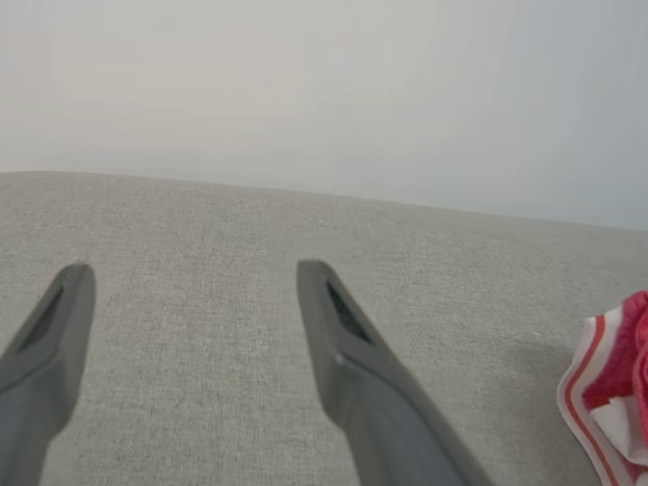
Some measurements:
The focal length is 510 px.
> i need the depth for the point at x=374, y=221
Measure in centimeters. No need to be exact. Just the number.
40
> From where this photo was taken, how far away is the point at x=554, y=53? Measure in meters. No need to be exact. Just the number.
0.59
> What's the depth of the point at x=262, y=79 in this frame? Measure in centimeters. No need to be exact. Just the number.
55
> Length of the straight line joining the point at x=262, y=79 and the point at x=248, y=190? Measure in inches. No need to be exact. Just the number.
7
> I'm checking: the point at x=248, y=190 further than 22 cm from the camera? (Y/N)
Y
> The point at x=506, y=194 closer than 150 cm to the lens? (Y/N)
Y
